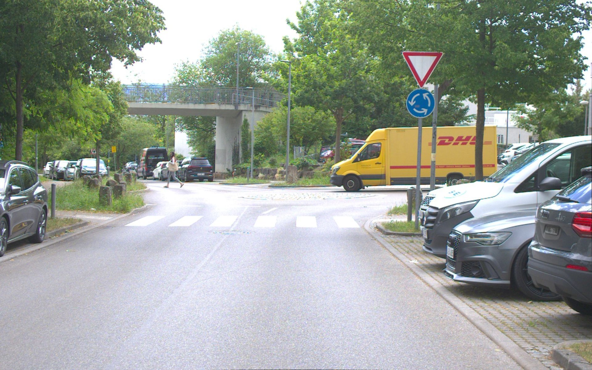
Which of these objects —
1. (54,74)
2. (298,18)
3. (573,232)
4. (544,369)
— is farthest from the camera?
(298,18)

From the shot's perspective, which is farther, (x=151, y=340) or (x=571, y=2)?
(x=571, y=2)

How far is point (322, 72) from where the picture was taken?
176 feet

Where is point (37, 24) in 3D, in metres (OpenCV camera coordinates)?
(-4.92, -2.99, 20.24)

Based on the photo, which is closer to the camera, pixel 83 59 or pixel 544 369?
pixel 544 369

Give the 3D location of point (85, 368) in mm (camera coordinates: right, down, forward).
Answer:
(-1597, 1429, 8103)

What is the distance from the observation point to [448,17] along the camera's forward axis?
22841 mm

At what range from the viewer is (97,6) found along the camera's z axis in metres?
19.9

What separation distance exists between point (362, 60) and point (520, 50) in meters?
33.6

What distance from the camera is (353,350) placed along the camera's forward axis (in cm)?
873

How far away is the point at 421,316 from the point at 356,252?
24.5ft

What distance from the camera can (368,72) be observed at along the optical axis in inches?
2076

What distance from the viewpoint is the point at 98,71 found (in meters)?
21.6

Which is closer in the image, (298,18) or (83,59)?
(83,59)

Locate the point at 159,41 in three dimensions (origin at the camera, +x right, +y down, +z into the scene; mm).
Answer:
(-2688, -2772, 21134)

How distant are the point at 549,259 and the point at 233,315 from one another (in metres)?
3.22

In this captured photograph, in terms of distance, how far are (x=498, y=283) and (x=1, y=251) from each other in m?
8.14

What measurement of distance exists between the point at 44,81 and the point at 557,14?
33.2 ft

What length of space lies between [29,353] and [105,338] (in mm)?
906

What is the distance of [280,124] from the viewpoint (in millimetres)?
72716

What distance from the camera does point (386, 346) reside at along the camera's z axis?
29.3 ft

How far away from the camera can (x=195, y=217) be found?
27773 mm

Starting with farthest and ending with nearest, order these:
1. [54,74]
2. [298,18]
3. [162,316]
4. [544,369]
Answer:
1. [298,18]
2. [54,74]
3. [162,316]
4. [544,369]
